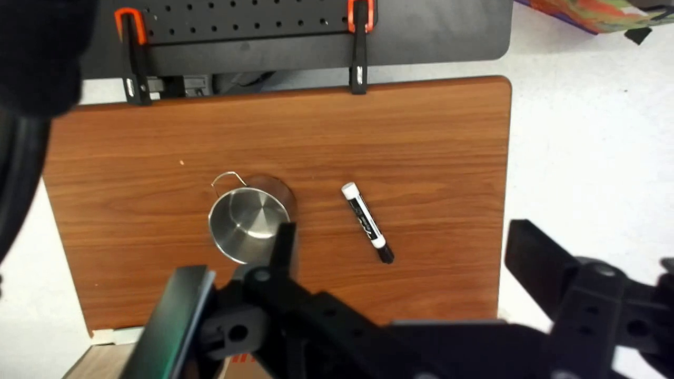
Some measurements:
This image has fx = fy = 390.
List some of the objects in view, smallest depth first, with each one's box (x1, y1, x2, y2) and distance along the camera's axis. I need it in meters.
orange and black clamp: [348, 0, 374, 94]; 0.459 m
orange and black clamp: [114, 8, 152, 105]; 0.461 m
black and white marker: [342, 182, 394, 264]; 0.494 m
stainless steel mug: [209, 172, 297, 264]; 0.516 m

